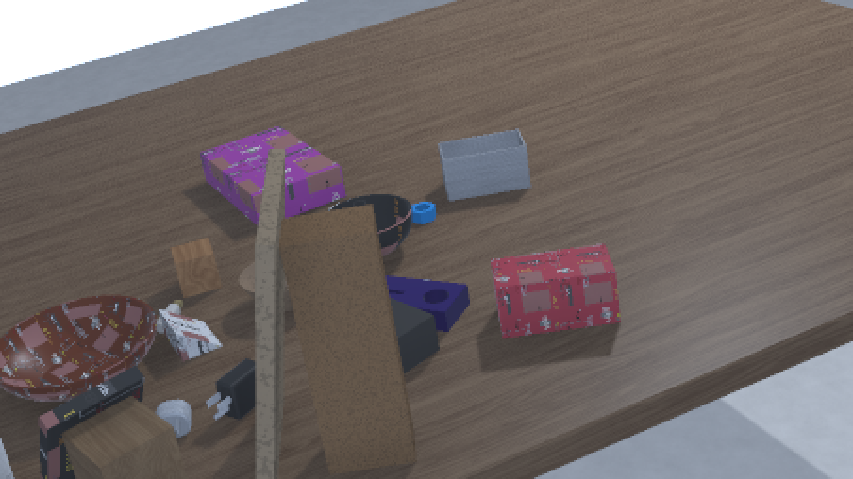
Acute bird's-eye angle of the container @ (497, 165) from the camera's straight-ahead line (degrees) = 89
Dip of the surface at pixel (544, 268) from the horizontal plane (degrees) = 0
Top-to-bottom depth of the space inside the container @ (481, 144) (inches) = 2
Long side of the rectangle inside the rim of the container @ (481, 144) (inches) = 4
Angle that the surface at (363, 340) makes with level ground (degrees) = 90
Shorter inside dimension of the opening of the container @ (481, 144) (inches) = 2
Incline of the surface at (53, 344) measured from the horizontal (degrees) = 36
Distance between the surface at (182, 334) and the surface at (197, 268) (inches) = 5
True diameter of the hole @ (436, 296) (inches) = 1
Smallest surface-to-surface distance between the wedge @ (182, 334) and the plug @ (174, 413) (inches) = 4
